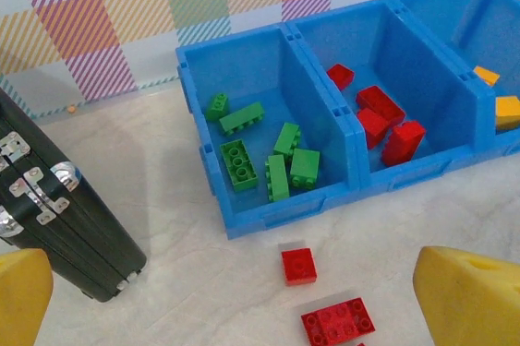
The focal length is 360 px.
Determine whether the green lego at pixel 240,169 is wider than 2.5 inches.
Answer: no
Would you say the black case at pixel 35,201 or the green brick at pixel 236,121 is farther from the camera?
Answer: the green brick
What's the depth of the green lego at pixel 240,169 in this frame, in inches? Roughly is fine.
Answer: approx. 18 inches
